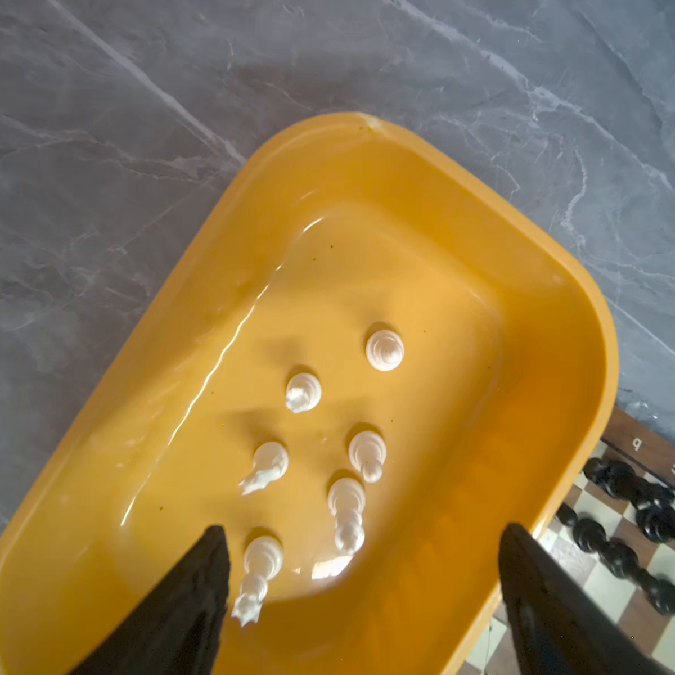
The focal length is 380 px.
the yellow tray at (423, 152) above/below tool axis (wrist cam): Up: 8.0 cm.
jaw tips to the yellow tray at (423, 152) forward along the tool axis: 9.2 cm.
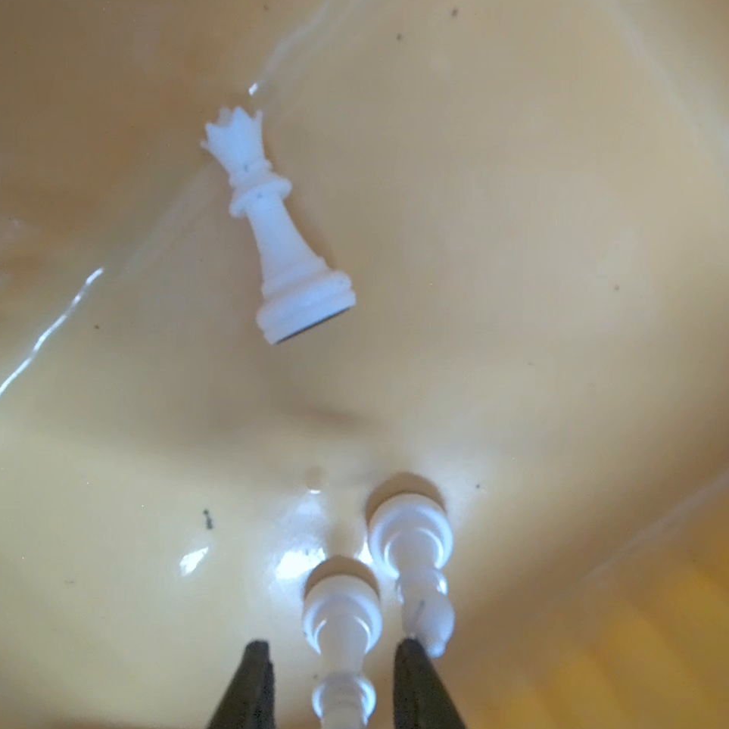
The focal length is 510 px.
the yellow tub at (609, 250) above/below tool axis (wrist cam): Up: 6.3 cm.
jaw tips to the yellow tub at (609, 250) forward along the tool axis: 4.5 cm.
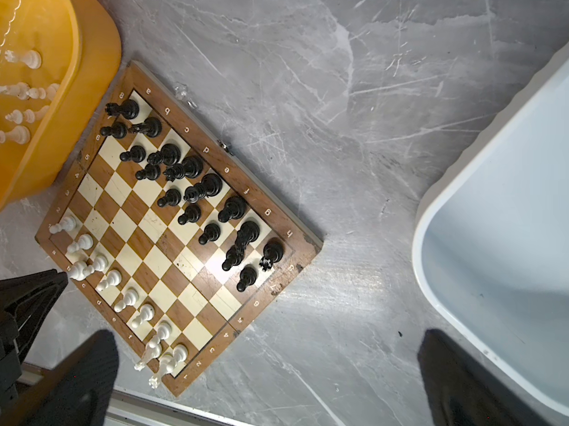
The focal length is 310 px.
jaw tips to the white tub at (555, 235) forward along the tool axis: 11.7 cm.
